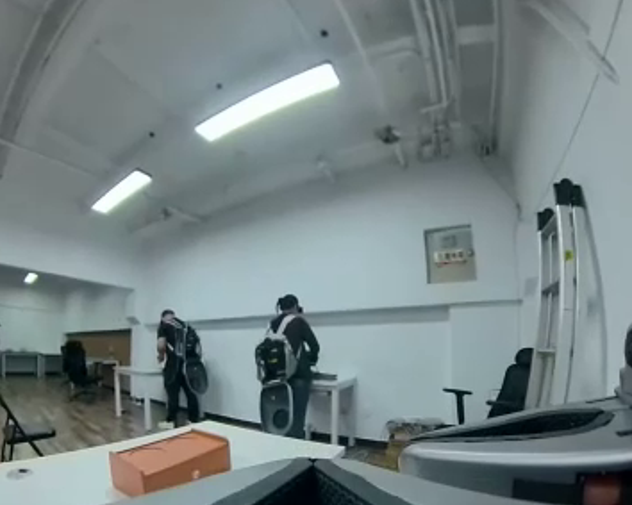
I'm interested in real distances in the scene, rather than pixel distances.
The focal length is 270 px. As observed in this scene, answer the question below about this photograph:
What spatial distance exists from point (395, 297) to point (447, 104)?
1804mm

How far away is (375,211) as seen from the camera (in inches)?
116.97

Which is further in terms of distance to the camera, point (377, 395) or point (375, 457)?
point (377, 395)

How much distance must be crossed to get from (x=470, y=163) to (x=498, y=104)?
722 millimetres

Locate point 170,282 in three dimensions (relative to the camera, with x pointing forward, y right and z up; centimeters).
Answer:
(407.0, -235.5, -40.2)

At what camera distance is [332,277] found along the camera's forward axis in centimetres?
294.4

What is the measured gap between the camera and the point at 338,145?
3047 mm

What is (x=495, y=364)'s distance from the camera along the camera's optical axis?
2059 millimetres

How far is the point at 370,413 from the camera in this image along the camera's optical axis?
236.4cm

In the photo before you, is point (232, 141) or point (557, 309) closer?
point (557, 309)

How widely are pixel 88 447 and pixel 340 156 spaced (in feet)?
13.249

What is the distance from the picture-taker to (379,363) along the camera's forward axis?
250.6 cm

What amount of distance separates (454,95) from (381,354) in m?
2.445

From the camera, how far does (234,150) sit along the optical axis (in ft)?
10.323

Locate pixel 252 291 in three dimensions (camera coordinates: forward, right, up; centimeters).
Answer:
(334.3, -80.1, -47.7)

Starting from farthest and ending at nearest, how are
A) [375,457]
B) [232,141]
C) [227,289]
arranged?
[227,289]
[232,141]
[375,457]

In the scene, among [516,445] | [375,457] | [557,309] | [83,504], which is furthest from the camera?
[375,457]

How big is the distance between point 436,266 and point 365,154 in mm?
1423

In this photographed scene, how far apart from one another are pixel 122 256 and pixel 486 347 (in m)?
5.370

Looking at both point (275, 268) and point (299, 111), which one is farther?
point (275, 268)

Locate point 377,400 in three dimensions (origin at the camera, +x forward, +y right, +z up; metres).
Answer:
(2.385, 0.638, -1.456)

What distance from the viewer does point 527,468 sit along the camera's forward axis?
0.052 meters

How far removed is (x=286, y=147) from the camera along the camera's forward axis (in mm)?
3114
